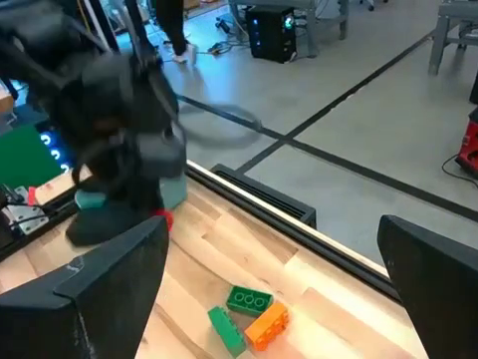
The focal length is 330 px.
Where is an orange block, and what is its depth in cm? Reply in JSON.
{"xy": [268, 325], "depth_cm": 43.2}
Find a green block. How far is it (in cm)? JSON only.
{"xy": [248, 302], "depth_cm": 47.0}
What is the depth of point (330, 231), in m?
1.622
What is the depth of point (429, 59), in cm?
286.8
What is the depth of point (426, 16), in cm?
368.5
